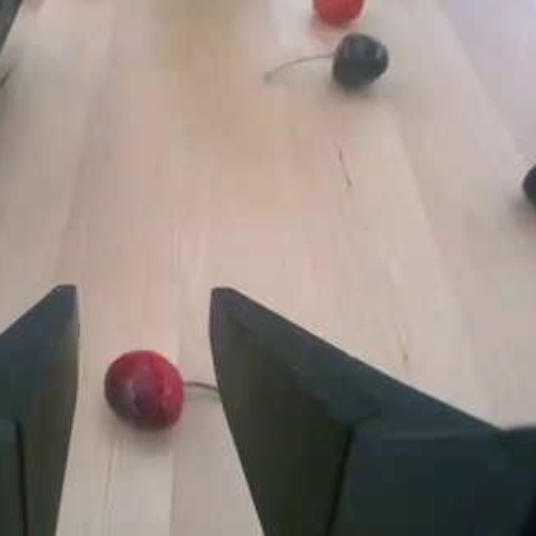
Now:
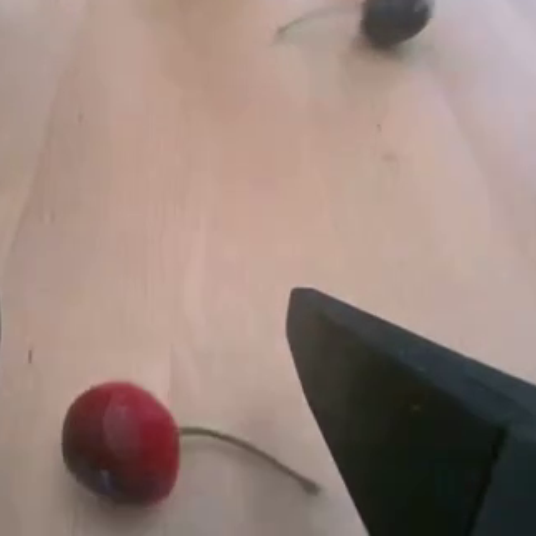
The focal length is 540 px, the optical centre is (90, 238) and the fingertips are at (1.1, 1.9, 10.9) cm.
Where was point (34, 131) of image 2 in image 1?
[71, 160]
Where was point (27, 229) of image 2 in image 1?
[71, 239]
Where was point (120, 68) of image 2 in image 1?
[138, 107]
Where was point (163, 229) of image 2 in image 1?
[173, 238]
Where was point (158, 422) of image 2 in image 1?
[170, 378]
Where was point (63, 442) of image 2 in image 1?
[106, 392]
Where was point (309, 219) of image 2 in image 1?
[285, 231]
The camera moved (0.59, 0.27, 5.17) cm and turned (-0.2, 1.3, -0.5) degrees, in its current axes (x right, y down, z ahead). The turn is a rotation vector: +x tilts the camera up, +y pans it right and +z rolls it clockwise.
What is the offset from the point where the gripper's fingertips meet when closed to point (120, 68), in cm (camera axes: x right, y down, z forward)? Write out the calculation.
Same point in image 1: (138, 107)
Lens distortion: small
With the camera's turn undone = (138, 107) rotated by (0.2, -1.3, 0.5) degrees = (127, 106)
Shift in y = 106 - 68 = 38 px
Pixels from centre = 106 - 238 = -132 px
Depth = (focal length · move down - pixels from centre · move ahead) / shift = (540 · 0.27 - (-132) · 5.17) / 38 = (145.8 - (-682.44)) / 38 = 828.24 / 38 = 21.8 cm
Right of the camera = (x - centre x) · depth / focal length = (120 - 90) · 21.8 / 540 = 1.2 cm
Down from the camera = (y - centre y) · depth / focal length = (68 - 238) · 21.8 / 540 = -6.9 cm
From the fingertips = (right, down, depth) - fingertips = (1.2, -6.9, 21.8) - (1.1, 1.9, 10.9) = (0.1, -8.8, 10.9) cm
Would closing now pinch that exact spot? no
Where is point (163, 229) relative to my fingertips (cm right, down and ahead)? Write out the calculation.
Same point in image 1: (173, 238)
Lens distortion: small, but the shift is too small to rely on once the turn is undone
Depth ≈ 16.0 cm
Right of the camera = (x - centre x) · depth / focal length = (163 - 90) · 16.0 / 540 = 2.2 cm
Down from the camera = (y - centre y) · depth / focal length = (229 - 238) · 16.0 / 540 = -0.3 cm
From the fingertips = (right, down, depth) - fingertips = (2.2, -0.3, 16.0) - (1.1, 1.9, 10.9) = (1.1, -2.2, 5.1) cm
Would closing now pinch that exact spot? no
